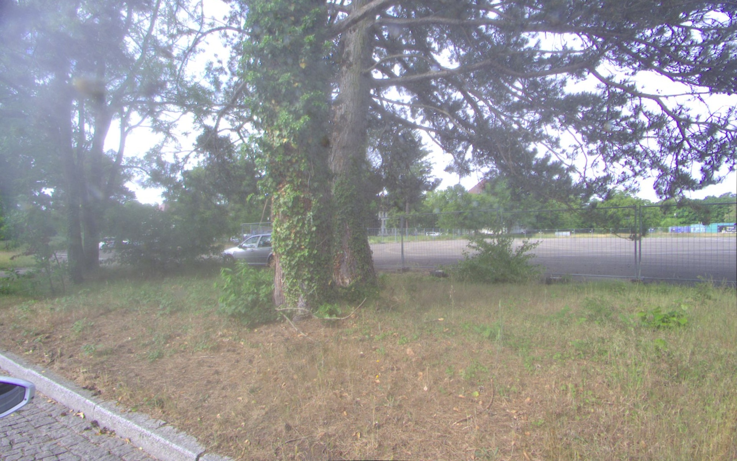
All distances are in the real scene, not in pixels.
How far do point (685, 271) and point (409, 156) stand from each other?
10062 millimetres

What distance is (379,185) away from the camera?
14.4m

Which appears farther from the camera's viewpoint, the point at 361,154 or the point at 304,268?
the point at 361,154

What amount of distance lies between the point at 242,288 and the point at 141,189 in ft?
40.0

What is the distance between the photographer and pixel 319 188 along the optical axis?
4879 millimetres

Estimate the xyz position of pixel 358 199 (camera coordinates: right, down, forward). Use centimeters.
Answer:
(-20, -71, 732)

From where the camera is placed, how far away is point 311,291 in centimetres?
479

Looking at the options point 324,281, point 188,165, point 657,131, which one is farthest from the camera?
point 188,165

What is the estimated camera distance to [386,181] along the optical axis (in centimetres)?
1415

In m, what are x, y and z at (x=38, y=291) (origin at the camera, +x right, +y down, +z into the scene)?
(-7.43, 1.17, 8.48)

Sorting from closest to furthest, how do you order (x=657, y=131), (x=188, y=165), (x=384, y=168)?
(x=657, y=131) < (x=188, y=165) < (x=384, y=168)

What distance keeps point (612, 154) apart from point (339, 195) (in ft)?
18.7

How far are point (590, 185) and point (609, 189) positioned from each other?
0.41 meters

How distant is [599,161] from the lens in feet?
26.9

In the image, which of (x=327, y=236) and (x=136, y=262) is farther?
(x=136, y=262)

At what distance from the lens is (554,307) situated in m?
5.58

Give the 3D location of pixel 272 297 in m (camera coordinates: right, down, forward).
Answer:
(-1.33, 0.79, 5.17)

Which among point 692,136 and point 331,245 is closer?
point 331,245

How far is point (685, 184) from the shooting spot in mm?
7229

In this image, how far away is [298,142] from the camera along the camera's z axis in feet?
14.6

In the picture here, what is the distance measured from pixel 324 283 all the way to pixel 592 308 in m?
3.58

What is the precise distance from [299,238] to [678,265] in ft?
53.4

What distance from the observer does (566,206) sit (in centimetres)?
923
